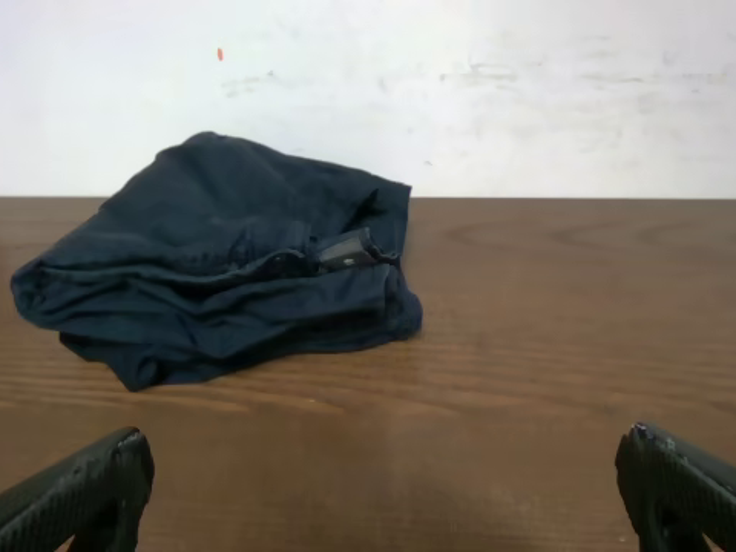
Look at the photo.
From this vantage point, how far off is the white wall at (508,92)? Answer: 54.7 centimeters
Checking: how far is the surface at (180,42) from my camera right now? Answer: 54.5 centimeters
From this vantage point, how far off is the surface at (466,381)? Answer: 34.5 centimeters
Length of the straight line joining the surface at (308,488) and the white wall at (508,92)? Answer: 46.0 centimeters
